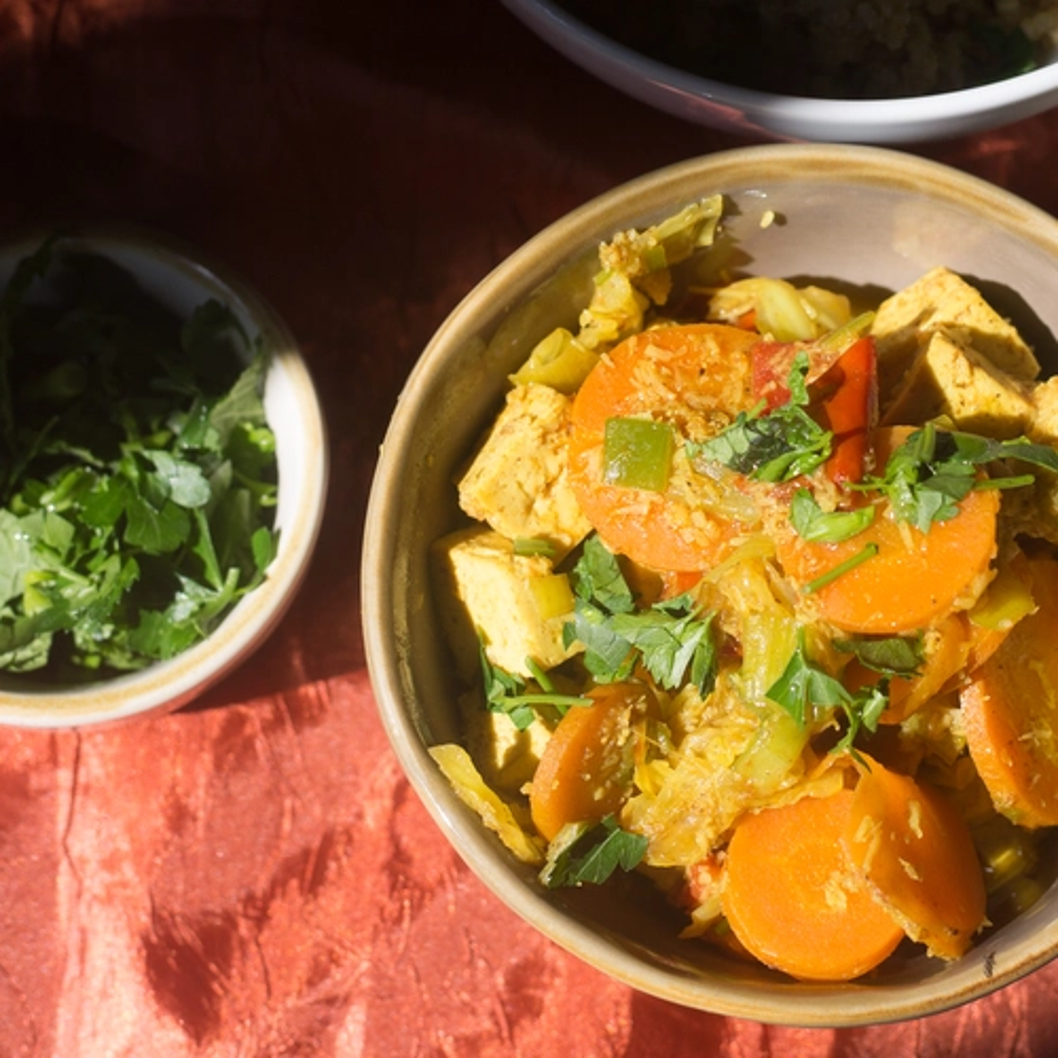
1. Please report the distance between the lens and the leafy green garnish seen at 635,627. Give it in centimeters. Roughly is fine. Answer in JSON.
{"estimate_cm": 27}
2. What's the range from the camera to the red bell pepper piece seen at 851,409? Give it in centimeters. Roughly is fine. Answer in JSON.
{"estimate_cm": 26}
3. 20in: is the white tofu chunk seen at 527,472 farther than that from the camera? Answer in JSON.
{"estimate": false}
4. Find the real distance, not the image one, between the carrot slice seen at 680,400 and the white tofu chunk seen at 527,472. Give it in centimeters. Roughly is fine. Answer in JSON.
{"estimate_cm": 3}
